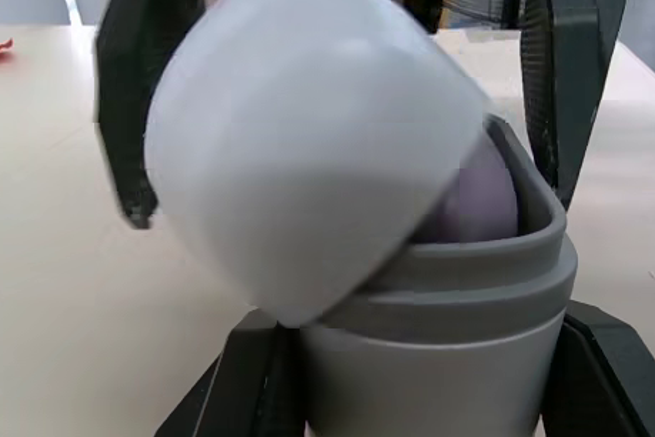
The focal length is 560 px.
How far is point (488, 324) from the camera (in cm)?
6.9
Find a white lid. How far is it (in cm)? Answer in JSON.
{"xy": [313, 124], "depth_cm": 6.0}
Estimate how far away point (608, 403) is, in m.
0.068
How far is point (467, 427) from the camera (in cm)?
7.7
